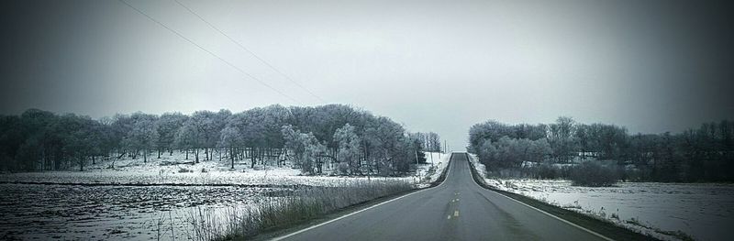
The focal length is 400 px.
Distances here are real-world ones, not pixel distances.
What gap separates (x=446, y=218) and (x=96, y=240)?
1226 centimetres

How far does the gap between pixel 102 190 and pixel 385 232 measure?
42.0m

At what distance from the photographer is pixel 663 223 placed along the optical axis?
1836cm

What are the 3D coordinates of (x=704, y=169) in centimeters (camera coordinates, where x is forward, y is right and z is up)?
(7119, 6001, -865)

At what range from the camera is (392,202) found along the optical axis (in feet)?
82.8

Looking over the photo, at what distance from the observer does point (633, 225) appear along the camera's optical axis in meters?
16.1

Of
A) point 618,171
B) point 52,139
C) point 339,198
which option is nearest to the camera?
point 339,198

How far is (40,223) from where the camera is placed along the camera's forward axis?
1738cm

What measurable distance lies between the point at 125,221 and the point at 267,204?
724cm

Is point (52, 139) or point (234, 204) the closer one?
point (234, 204)

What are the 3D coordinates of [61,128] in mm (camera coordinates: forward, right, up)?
(68875, -52686, -1422)

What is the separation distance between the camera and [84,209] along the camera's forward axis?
927 inches

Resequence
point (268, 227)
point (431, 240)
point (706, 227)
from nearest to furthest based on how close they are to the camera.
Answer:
point (431, 240)
point (268, 227)
point (706, 227)

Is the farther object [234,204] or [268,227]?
[234,204]

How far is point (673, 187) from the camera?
59031 millimetres

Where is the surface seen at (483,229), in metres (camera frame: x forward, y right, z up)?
(12.12, 3.55, -3.31)

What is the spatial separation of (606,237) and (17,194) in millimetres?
41935

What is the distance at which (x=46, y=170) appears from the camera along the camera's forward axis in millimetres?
77312

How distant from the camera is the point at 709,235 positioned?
46.7 ft

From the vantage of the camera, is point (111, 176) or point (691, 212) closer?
point (691, 212)

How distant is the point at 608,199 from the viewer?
3644 centimetres

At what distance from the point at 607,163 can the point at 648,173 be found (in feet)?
29.7

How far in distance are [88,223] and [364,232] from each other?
1388 cm
